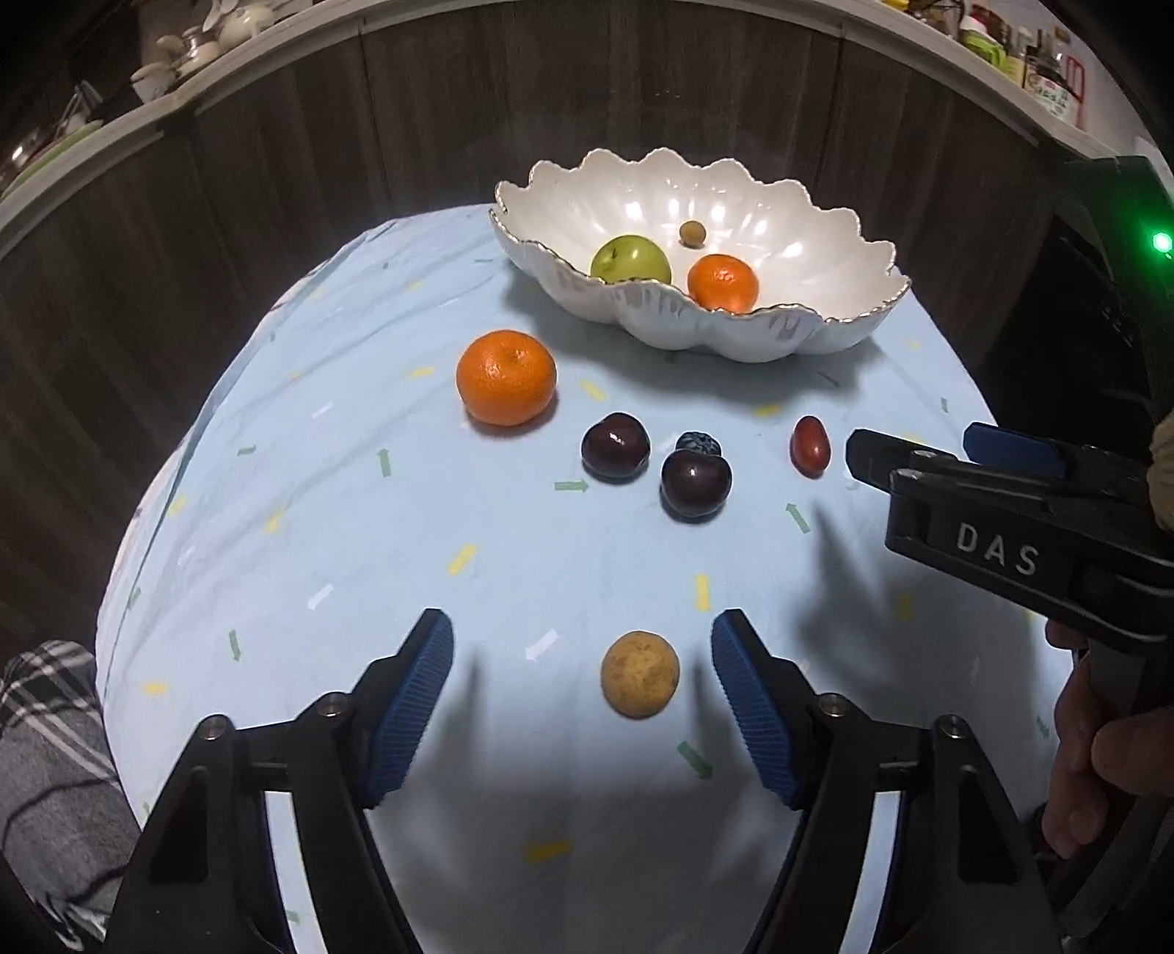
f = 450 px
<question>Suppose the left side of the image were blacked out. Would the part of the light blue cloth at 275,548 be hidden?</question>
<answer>yes</answer>
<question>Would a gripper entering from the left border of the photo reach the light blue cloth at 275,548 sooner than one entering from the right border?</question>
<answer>yes</answer>
